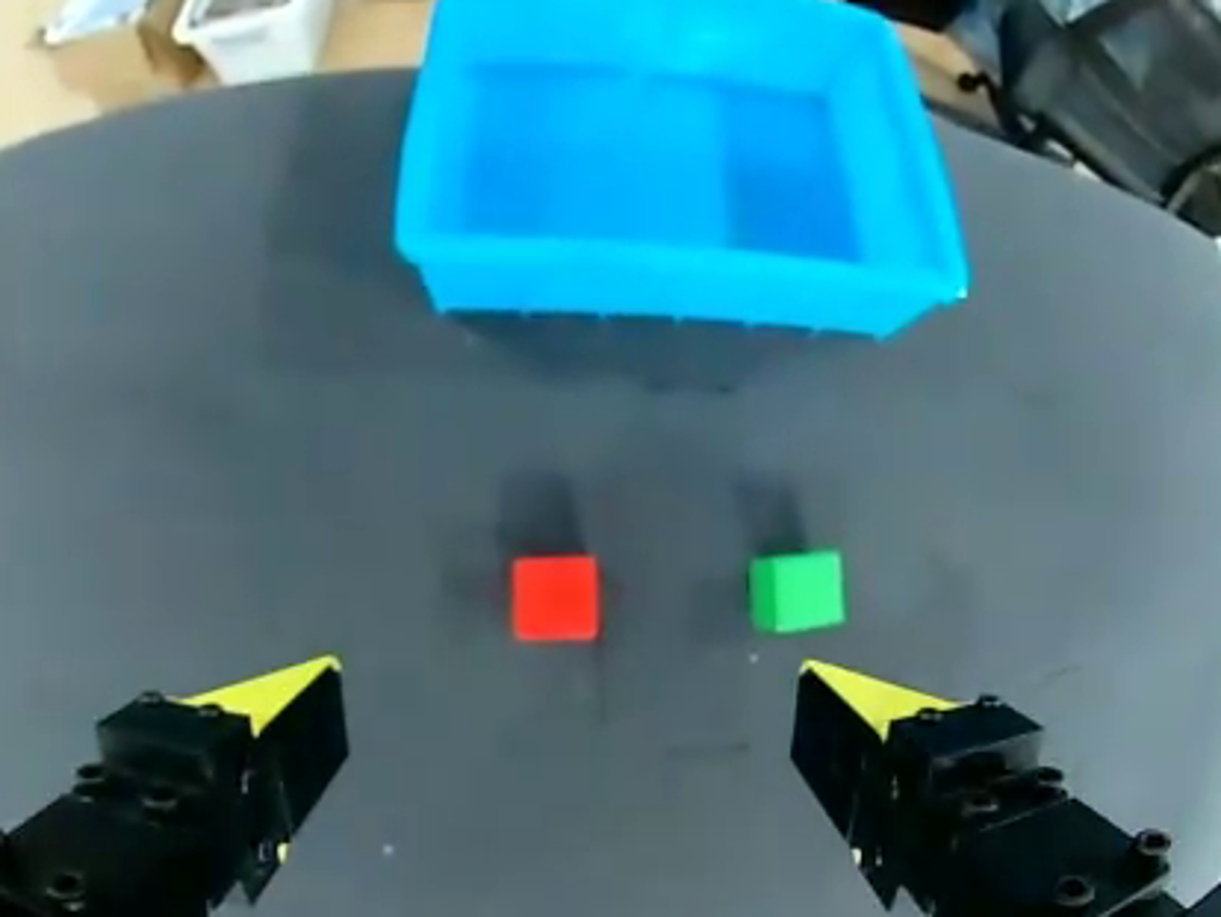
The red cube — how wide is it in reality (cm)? 3.3 cm
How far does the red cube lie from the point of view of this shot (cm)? 22.5 cm
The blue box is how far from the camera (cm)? 22.6 cm
